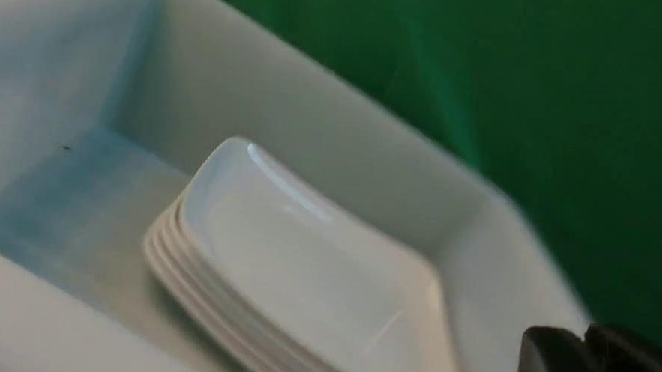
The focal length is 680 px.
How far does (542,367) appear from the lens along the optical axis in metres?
0.103

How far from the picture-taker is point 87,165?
510mm

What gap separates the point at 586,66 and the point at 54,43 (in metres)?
0.441

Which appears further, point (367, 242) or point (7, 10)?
point (367, 242)

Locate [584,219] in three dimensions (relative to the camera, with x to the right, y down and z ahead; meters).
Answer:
(0.242, 0.033, 0.656)

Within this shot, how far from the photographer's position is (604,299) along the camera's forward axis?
0.678m

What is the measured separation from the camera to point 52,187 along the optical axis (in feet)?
1.497

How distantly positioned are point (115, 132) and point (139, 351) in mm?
467

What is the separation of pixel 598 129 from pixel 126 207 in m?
0.420

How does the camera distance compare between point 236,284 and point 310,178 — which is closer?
point 236,284

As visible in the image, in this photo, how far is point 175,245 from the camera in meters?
0.403

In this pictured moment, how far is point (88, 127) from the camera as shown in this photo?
54.0 cm

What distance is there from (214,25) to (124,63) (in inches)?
3.34

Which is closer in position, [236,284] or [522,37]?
[236,284]

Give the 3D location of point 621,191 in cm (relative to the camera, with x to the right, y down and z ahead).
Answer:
(27.0, 0.6, 64.2)

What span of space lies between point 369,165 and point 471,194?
0.323 ft

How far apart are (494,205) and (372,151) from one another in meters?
0.121

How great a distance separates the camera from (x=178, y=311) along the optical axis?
42.3 cm

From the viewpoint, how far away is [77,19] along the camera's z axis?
42.3 cm

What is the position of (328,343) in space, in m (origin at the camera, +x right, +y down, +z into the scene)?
(-0.001, 0.103, 0.437)

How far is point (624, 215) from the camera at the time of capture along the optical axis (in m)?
0.649
